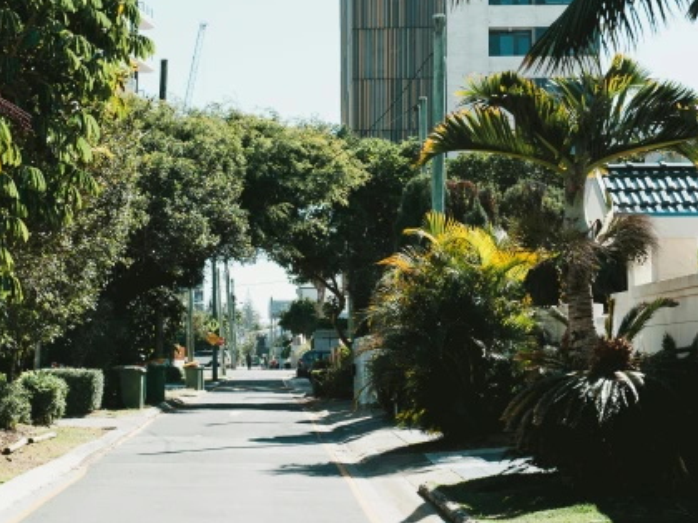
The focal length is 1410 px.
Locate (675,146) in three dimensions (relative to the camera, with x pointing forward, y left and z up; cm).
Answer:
(1674, -380, 134)

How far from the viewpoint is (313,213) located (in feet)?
180

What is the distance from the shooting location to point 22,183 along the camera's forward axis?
1781 cm

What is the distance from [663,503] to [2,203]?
29.6 feet

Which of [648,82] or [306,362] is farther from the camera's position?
[306,362]

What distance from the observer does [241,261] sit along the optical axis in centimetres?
4771

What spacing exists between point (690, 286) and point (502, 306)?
757cm

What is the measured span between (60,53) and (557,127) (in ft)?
20.4

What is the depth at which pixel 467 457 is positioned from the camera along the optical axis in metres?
21.7

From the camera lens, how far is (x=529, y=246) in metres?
17.5

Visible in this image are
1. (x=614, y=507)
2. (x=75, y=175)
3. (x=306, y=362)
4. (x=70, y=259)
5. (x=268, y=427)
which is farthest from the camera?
(x=306, y=362)

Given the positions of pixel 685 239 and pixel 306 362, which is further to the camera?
pixel 306 362

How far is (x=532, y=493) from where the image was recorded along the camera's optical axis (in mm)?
15684

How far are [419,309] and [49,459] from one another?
6435mm

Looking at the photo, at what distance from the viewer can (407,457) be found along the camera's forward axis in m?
23.1

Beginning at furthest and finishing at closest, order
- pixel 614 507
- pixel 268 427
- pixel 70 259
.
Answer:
pixel 268 427
pixel 70 259
pixel 614 507

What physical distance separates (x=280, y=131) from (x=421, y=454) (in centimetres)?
3151

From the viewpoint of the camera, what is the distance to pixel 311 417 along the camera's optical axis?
38449 mm

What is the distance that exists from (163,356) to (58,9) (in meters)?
41.8

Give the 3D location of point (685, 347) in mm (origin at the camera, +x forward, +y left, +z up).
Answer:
(15801, -3685, -947)

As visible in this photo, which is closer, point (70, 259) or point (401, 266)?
point (401, 266)

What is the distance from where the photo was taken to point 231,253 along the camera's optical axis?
45.9m

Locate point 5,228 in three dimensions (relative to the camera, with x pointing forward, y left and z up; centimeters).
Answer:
(1768, 437, 42)
